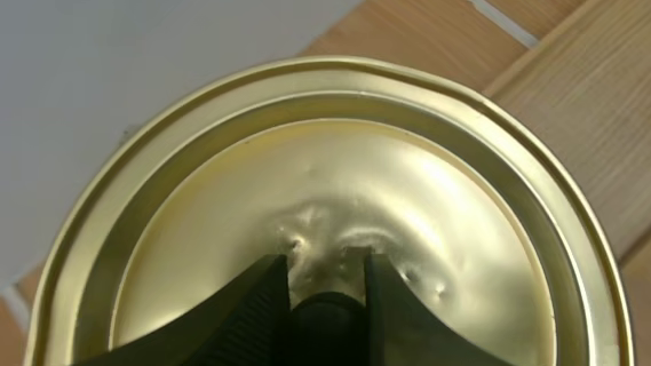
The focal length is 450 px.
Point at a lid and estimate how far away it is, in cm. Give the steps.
Position in the image: (311, 159)
Edge pixels: (76, 205), (613, 260)
Apparent size = sqrt((613 - 76)^2 + (260 - 205)^2) = 540 px
Physical size ≈ 15.5 cm
Distance from the camera = focal length * physical size / apparent size = 450 * 15.5 / 540 = 12.9 cm
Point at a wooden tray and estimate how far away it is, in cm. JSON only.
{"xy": [624, 88], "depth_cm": 34.0}
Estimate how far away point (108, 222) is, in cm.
13.0
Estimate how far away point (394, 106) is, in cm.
13.8
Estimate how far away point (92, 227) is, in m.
0.130
